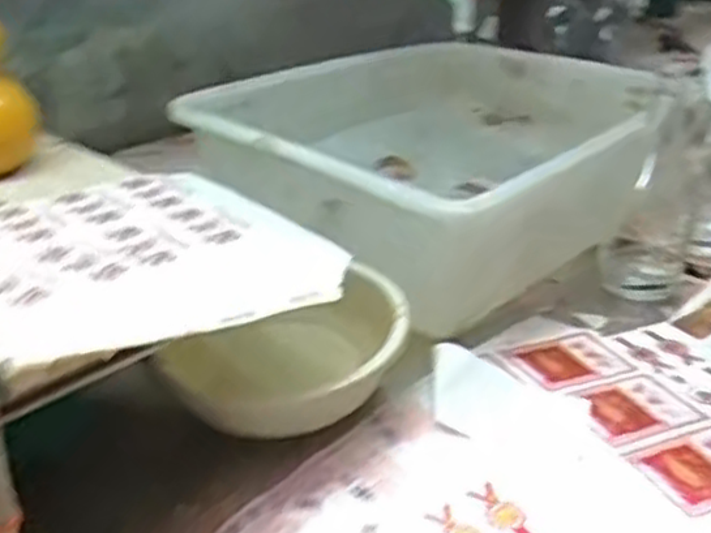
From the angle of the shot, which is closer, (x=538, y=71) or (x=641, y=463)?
(x=641, y=463)

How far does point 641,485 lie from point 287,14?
2.853ft

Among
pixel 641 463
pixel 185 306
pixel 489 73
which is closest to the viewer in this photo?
pixel 185 306

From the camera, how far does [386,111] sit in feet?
3.193

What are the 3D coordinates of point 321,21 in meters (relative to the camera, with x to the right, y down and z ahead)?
(-0.047, -0.341, 1.227)

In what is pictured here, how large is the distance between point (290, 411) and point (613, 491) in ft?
0.742

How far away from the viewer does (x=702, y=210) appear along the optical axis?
862 mm

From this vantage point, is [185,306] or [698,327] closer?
[185,306]

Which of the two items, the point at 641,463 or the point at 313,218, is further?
the point at 313,218

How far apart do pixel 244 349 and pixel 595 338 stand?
303mm

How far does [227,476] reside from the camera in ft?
2.118

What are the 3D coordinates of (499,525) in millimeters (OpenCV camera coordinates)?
(91, 165, 553)

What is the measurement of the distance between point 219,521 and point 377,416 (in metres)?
0.136

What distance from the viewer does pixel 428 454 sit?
609 mm

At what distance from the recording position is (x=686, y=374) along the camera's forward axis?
0.719 meters

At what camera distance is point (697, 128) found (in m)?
0.847

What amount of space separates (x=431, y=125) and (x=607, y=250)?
23.8 centimetres

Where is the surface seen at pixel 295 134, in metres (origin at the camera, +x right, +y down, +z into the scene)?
(-0.067, -0.148, 0.989)

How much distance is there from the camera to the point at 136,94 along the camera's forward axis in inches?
45.94

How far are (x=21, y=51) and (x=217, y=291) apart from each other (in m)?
0.593

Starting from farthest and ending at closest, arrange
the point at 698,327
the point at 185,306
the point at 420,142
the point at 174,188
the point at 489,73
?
the point at 489,73
the point at 420,142
the point at 698,327
the point at 174,188
the point at 185,306

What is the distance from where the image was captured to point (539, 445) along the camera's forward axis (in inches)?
24.26

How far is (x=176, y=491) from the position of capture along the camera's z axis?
0.634m
